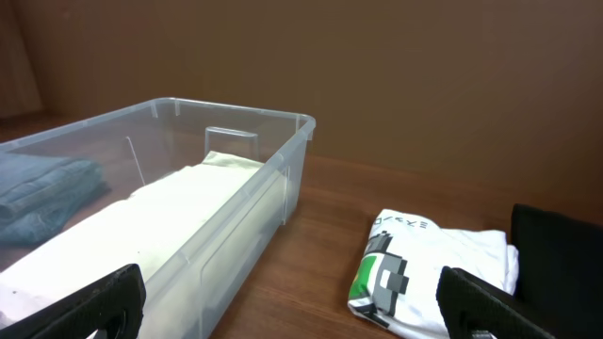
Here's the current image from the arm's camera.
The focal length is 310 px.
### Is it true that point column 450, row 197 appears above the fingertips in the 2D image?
yes

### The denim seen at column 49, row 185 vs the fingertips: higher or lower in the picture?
higher

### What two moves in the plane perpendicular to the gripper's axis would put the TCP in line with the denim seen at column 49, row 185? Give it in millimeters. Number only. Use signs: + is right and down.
-293, 93

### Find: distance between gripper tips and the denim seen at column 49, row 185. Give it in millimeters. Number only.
390

